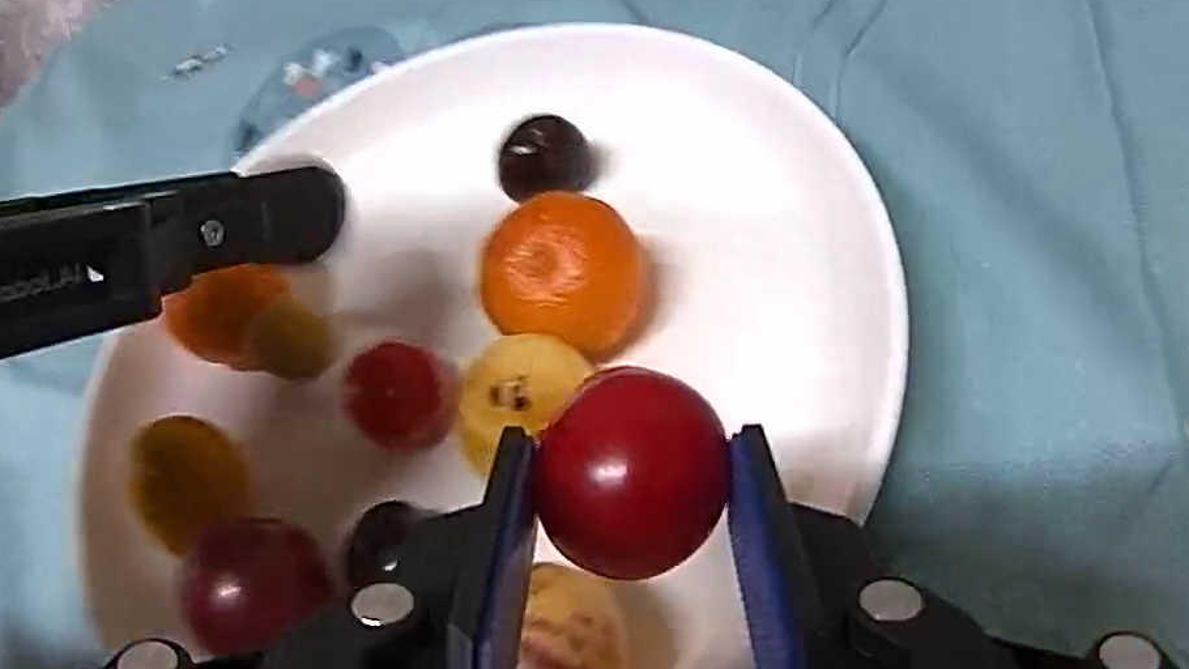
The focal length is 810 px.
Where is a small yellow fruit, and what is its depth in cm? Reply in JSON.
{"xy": [519, 383], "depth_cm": 17.5}
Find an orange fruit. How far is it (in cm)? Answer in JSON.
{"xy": [563, 264], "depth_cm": 20.0}
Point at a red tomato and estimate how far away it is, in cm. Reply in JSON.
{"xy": [629, 477], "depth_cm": 10.9}
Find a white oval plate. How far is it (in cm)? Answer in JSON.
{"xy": [780, 294], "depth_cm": 20.5}
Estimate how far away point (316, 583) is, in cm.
16.7
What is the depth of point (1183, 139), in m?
0.201
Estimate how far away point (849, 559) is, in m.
0.084
